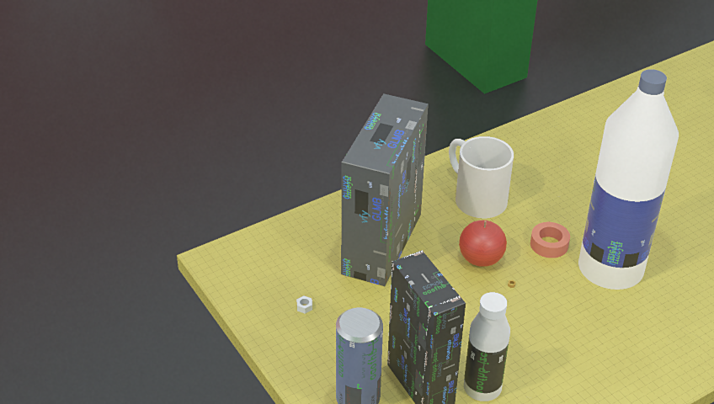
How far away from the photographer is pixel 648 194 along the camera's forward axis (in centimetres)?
139.0

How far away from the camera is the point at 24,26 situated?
10.491ft

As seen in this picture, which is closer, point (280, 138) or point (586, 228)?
point (586, 228)

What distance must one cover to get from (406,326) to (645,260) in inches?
14.87

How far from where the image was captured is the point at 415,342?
4.229 feet

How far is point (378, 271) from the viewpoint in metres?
1.482

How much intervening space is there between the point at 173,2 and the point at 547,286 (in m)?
2.089

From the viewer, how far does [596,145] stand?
1.728 m

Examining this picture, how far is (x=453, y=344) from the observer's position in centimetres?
126.7

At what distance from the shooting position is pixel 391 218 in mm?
1433

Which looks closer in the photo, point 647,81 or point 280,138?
point 647,81

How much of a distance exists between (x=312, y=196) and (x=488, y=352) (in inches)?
55.22

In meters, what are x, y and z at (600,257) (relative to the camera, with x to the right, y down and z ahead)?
(0.317, 0.073, 1.473)

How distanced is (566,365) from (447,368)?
19.0cm

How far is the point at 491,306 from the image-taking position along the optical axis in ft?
4.164

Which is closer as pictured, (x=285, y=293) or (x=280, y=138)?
(x=285, y=293)

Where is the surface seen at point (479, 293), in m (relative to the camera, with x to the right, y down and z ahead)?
(0.161, 0.120, 1.489)
